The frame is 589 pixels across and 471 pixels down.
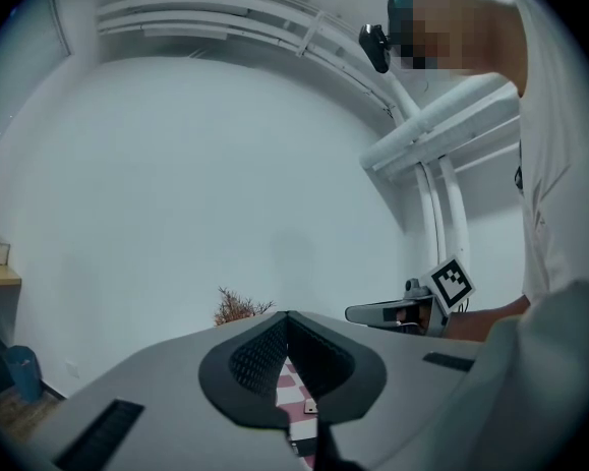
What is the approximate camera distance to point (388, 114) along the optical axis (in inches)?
53.78

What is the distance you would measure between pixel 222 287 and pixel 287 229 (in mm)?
378

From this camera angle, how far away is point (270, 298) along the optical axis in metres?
0.61

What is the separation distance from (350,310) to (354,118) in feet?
5.54

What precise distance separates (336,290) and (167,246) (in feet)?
2.63

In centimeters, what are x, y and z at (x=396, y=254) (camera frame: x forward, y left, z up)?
(107.5, -79.0, -14.6)

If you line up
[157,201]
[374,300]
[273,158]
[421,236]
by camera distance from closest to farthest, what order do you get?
[157,201] < [273,158] < [374,300] < [421,236]

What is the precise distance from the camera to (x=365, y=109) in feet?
4.69

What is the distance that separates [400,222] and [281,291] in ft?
3.85

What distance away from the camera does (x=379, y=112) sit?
1.44 m

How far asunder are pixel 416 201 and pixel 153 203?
5.966ft

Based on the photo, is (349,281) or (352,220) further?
(352,220)

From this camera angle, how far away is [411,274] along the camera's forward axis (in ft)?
3.61

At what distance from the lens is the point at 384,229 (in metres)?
1.05

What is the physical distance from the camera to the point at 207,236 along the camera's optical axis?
55.4cm

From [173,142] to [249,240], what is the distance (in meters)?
0.61

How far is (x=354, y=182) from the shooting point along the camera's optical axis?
996mm

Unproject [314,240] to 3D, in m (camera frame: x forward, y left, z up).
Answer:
(0.764, -0.102, -0.025)

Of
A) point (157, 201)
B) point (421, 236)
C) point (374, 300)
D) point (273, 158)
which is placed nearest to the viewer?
point (157, 201)

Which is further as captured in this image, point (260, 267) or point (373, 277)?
point (373, 277)

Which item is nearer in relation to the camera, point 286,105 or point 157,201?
point 157,201

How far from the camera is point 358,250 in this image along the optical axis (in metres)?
0.89

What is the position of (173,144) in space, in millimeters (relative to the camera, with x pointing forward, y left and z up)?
(543, 562, 434)
